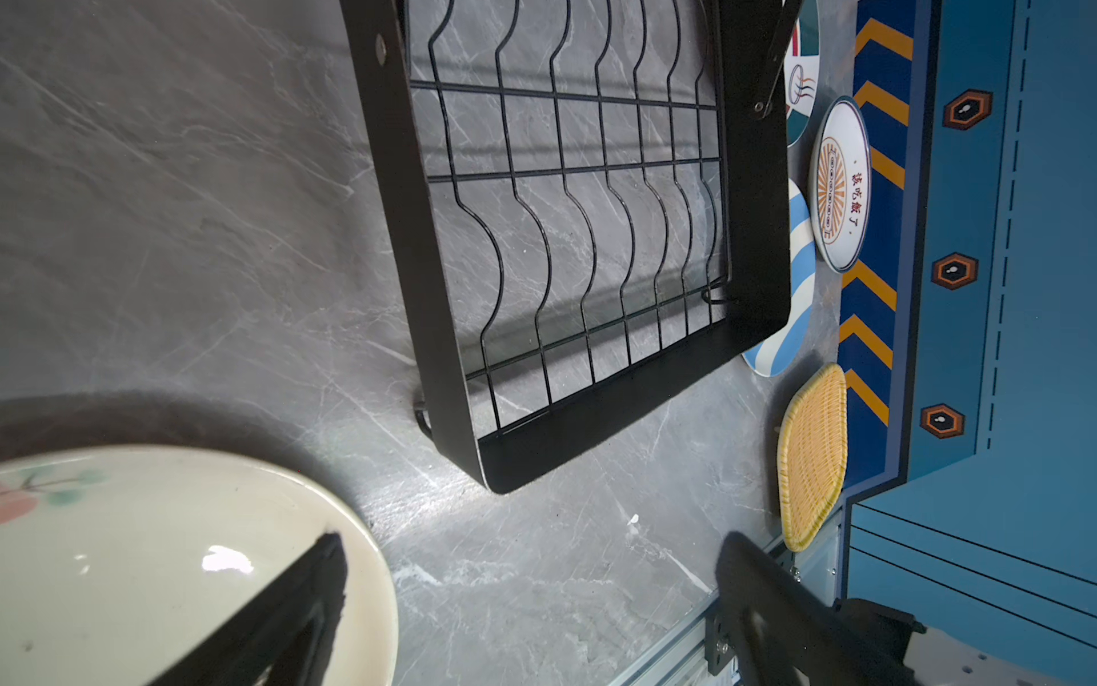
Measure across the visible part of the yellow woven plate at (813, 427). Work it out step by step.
Actual size ≈ 20.7 cm
Edges: (812, 377), (812, 539)
Apparent size = 539 − 377 = 162 px
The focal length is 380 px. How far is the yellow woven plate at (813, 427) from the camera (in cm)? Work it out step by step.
Depth = focal length × actual size / apparent size = 380 × 20.7 / 162 = 48.6 cm
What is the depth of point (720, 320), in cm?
33.2
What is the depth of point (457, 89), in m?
0.198
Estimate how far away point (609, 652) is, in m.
0.314
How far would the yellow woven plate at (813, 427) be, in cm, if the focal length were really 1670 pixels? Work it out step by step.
Depth = focal length × actual size / apparent size = 1670 × 20.7 / 162 = 213.4 cm
